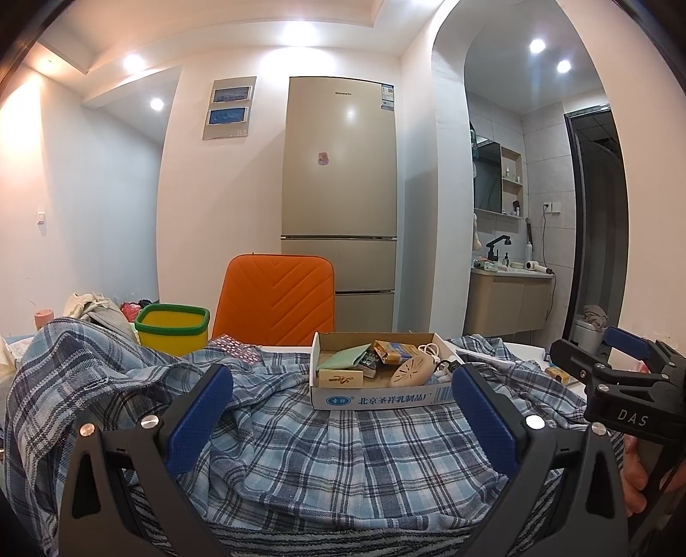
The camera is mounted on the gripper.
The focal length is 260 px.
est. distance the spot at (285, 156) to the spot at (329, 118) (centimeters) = 27.8
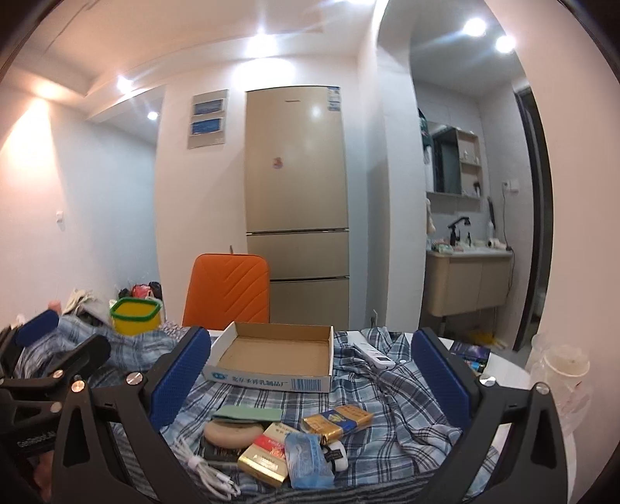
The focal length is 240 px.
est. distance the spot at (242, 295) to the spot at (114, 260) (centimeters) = 283.8
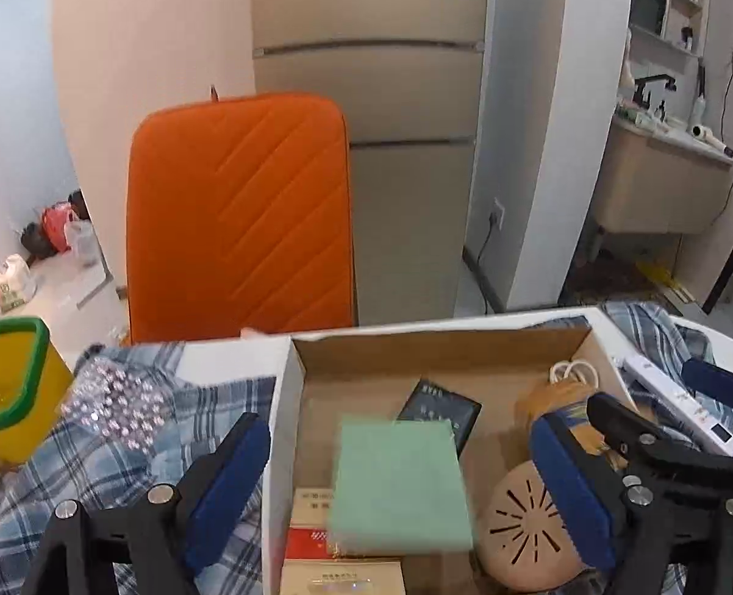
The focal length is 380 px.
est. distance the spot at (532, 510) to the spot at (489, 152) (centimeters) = 139.9
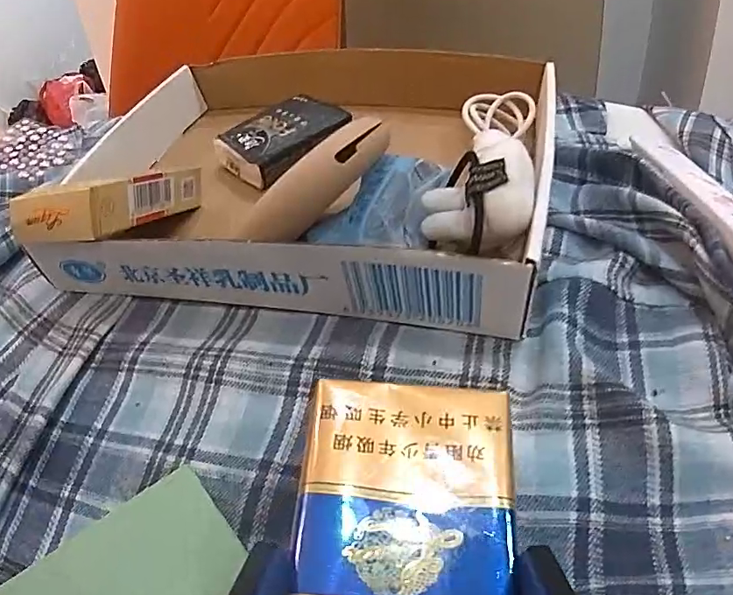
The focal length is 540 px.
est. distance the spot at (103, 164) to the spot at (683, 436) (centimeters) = 31.9
